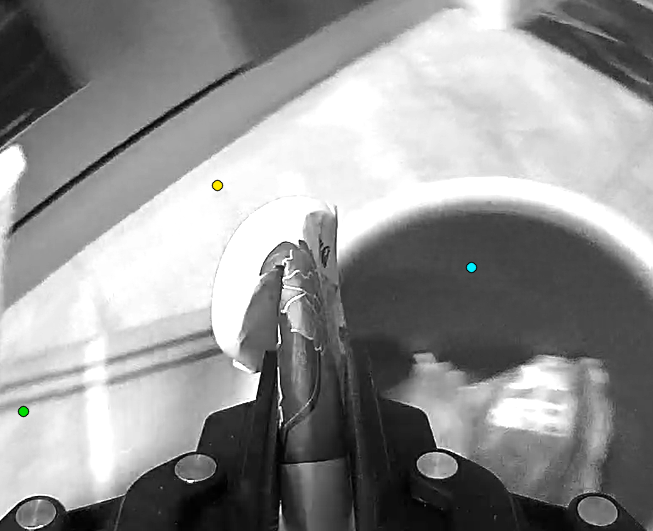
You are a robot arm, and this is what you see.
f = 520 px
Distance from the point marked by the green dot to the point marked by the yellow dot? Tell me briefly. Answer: It comes to 45.3 cm.
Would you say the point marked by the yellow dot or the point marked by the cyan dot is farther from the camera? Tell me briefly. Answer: The point marked by the yellow dot, it's more distant.
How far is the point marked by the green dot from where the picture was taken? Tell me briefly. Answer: Close to 31.9 cm.
